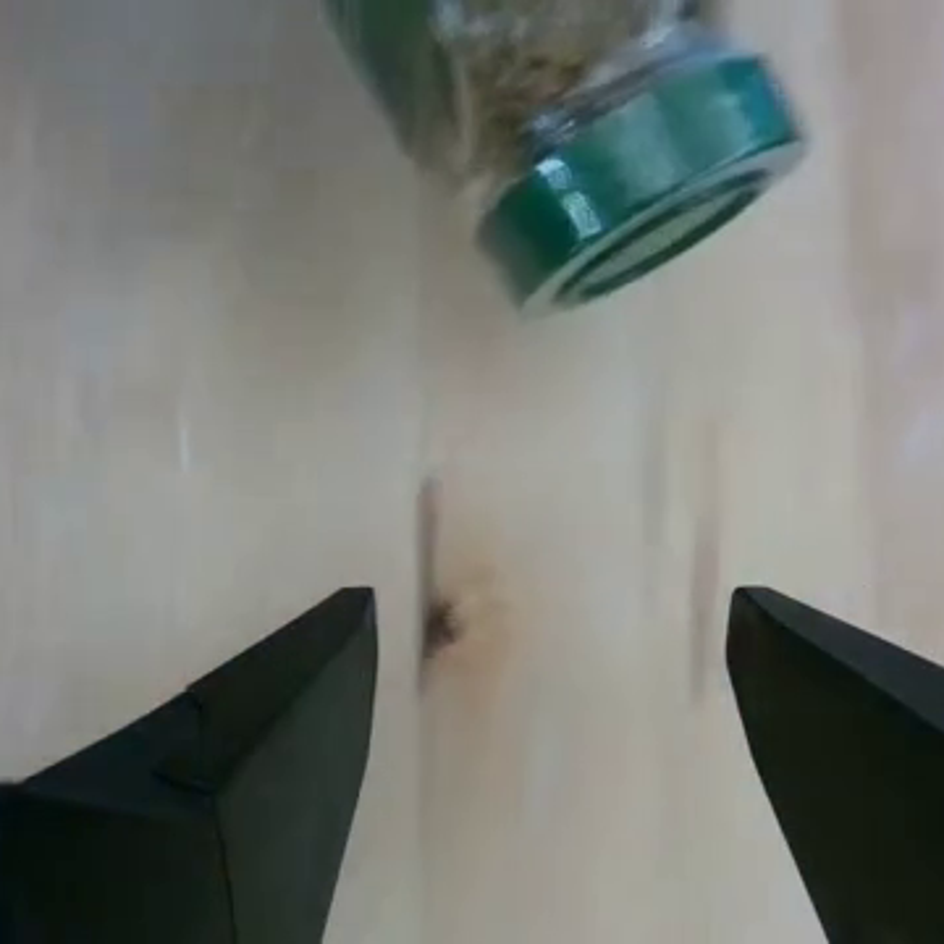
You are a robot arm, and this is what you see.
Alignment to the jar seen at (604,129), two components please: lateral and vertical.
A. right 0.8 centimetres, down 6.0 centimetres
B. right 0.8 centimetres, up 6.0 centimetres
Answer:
B
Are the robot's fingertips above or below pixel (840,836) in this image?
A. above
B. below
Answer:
A
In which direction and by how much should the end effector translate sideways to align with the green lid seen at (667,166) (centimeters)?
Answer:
right 1.6 centimetres
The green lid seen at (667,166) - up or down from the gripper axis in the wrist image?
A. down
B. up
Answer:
B
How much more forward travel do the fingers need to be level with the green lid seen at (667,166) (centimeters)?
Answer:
1.3 centimetres
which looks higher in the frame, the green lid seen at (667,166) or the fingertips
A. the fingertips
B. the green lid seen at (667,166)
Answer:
B
